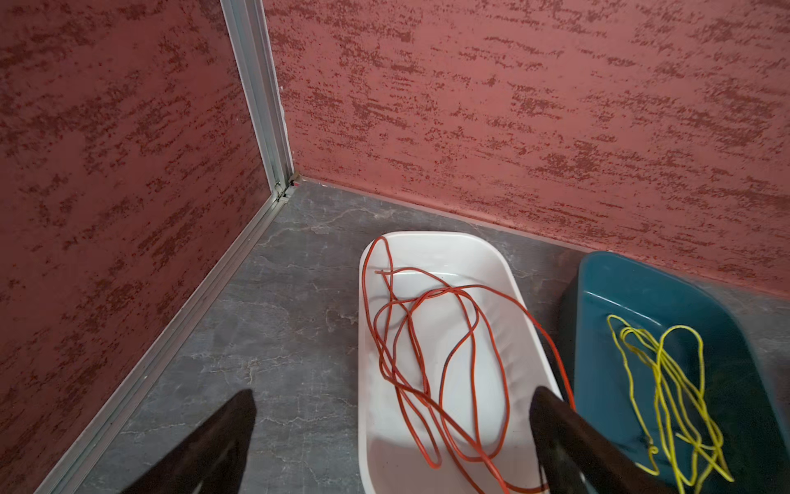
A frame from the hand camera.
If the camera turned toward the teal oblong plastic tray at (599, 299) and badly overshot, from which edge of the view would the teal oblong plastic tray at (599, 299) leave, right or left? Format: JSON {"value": "left"}
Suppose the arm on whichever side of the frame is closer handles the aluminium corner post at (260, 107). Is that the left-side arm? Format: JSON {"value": "yes"}
